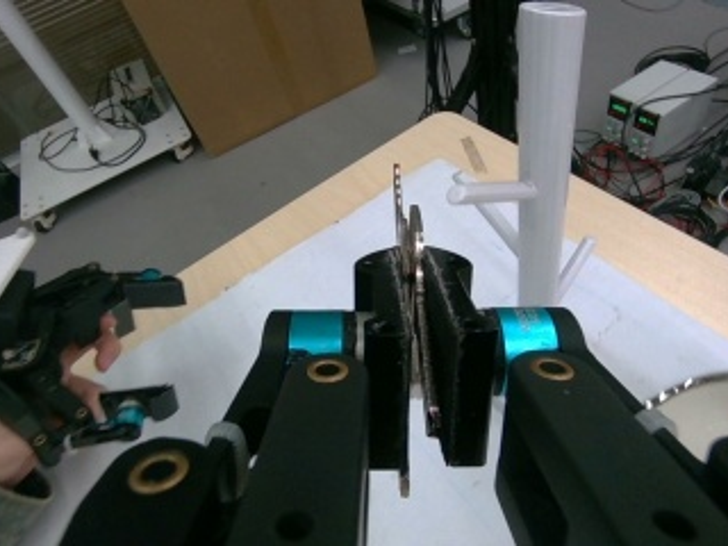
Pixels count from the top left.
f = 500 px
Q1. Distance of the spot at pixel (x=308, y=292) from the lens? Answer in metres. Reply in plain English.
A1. About 0.46m from the camera.

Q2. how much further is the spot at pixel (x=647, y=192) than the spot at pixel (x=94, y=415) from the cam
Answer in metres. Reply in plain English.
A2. I'd say 1.00m.

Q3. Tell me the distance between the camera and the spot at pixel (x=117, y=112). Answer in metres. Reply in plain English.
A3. The spot at pixel (x=117, y=112) sits about 2.11m away.

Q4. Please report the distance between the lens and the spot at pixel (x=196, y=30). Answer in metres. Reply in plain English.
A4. 1.62m or so.

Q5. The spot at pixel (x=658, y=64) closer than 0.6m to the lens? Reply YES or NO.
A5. NO

